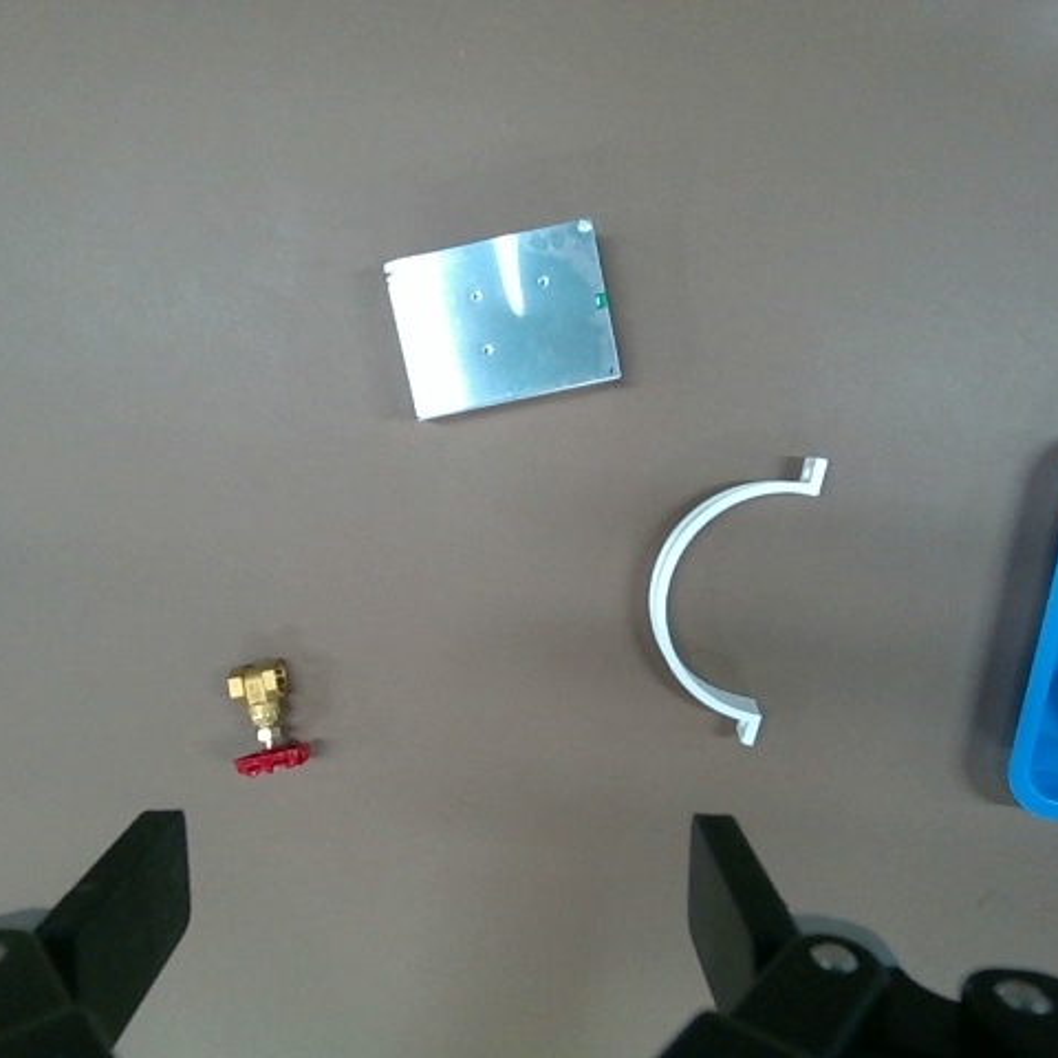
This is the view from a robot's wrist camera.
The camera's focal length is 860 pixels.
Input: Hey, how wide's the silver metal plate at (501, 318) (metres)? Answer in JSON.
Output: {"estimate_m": 0.130}
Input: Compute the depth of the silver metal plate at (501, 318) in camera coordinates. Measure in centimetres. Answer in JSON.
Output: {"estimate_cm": 53.0}
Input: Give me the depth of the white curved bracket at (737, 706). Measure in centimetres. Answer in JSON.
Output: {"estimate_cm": 58.0}
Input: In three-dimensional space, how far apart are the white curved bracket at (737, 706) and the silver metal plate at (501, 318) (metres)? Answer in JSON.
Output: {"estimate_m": 0.302}
